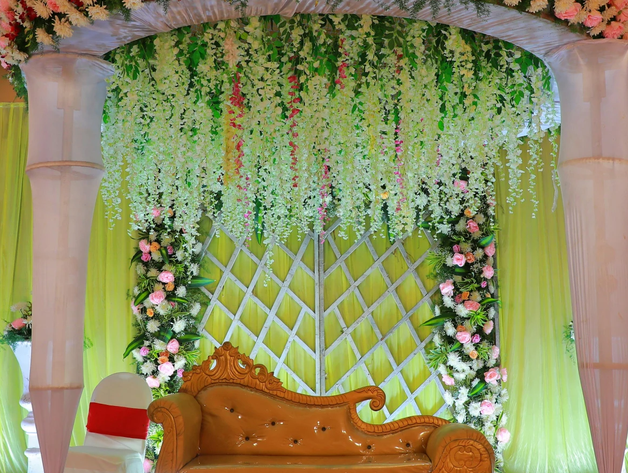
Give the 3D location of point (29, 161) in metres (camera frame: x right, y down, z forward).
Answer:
(-1.07, -0.28, 3.36)

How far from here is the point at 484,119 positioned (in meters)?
3.59

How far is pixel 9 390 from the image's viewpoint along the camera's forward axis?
18.8 feet

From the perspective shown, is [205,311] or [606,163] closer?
[606,163]

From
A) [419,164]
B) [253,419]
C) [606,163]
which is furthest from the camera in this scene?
[253,419]

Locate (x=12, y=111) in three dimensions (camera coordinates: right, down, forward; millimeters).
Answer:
(-2022, -839, 6020)

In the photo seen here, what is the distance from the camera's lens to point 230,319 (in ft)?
19.1

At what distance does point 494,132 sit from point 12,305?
3.53 metres

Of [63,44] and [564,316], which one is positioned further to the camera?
[564,316]

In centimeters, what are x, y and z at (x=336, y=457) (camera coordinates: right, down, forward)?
(12, 113, 455)

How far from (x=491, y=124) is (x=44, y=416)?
206cm

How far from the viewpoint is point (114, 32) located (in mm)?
3161

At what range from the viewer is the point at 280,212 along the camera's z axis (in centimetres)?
433

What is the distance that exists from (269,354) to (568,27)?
10.6 ft

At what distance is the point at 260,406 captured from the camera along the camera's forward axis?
4774 millimetres

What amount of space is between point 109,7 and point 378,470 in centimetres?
237

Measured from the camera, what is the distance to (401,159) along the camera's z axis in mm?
3741

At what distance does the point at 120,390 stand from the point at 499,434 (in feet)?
7.54

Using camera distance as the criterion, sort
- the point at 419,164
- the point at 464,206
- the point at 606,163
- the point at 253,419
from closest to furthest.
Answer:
the point at 606,163 → the point at 419,164 → the point at 253,419 → the point at 464,206

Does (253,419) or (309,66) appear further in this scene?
(253,419)

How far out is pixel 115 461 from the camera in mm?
4579

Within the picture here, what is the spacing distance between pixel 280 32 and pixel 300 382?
2972 mm

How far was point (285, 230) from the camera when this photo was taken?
4.97m
